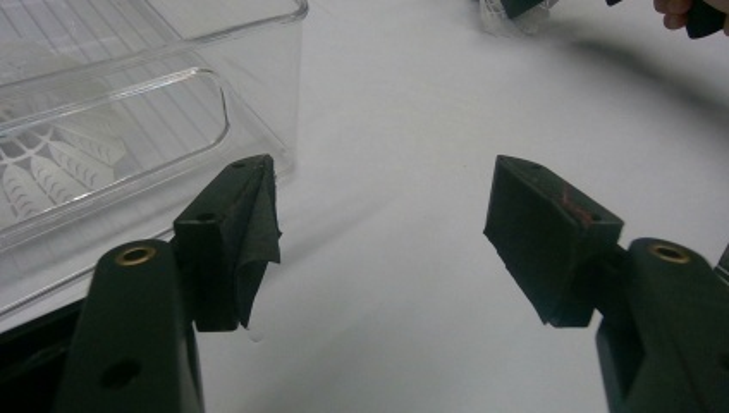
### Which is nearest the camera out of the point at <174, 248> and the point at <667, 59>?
point at <174, 248>

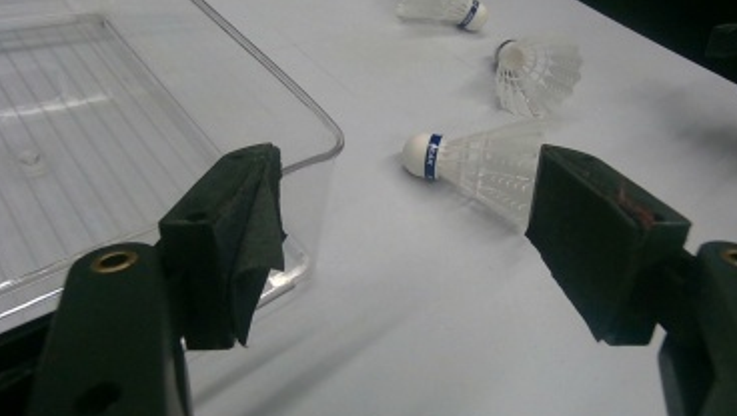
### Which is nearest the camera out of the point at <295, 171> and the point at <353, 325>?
point at <295, 171>

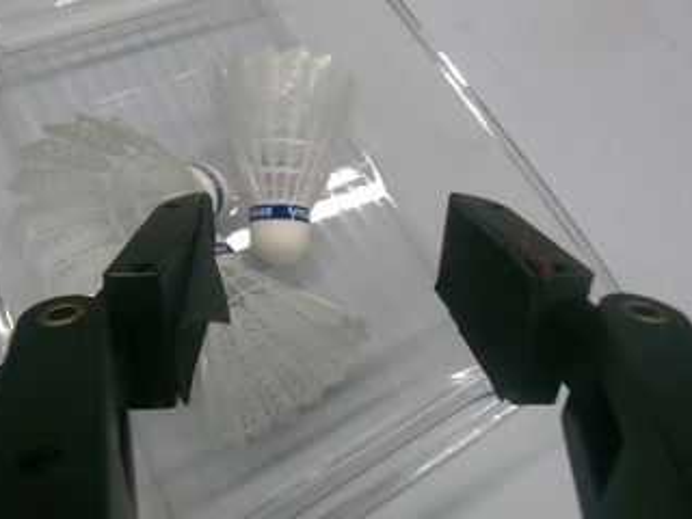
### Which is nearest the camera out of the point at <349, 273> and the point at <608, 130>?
point at <349, 273>

